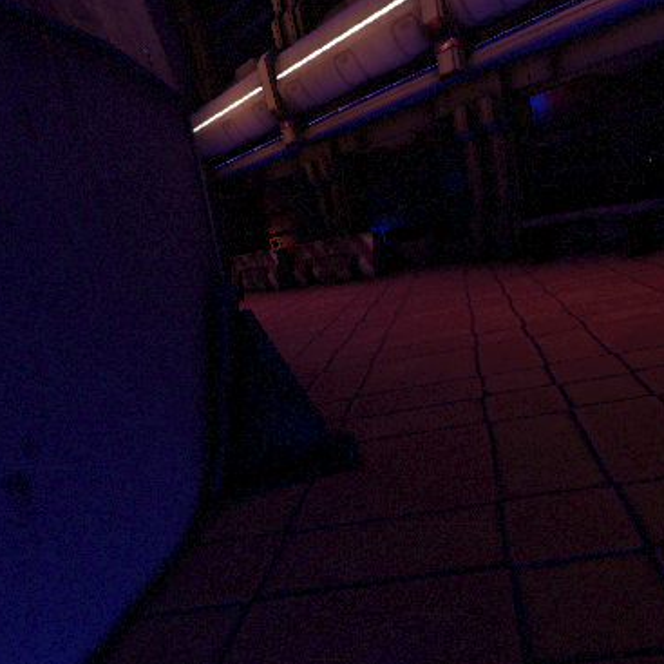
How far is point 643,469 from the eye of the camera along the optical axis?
2.08 metres

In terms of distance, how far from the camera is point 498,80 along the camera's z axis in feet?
31.9

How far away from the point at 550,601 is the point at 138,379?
1.43m

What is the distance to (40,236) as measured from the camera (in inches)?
62.4

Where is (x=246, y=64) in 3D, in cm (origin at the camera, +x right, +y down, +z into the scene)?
(-185, -632, 1601)

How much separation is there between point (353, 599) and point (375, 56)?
10732mm

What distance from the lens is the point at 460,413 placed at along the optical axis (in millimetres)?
3216

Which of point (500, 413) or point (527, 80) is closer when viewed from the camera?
point (500, 413)

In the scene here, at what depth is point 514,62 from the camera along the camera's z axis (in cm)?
957

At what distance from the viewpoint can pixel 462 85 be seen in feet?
34.0

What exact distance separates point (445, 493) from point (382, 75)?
34.1 feet

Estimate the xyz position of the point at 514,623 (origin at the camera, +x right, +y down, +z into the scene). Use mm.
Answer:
(510, 814, 1452)

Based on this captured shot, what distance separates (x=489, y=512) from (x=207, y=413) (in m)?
1.30

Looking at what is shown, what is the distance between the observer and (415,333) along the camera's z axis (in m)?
5.72

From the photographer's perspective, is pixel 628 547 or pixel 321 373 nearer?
pixel 628 547

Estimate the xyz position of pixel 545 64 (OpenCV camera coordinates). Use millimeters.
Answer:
(3345, -4013, 9253)

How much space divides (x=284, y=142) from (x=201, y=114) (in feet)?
12.8

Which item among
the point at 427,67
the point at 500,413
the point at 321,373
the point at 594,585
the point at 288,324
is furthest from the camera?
the point at 427,67

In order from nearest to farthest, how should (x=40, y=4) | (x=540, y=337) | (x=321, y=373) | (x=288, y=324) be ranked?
(x=40, y=4)
(x=540, y=337)
(x=321, y=373)
(x=288, y=324)

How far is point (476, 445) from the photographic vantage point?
271cm

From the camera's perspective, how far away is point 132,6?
248 centimetres

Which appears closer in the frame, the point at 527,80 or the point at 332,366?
the point at 332,366

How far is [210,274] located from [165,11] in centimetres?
1743
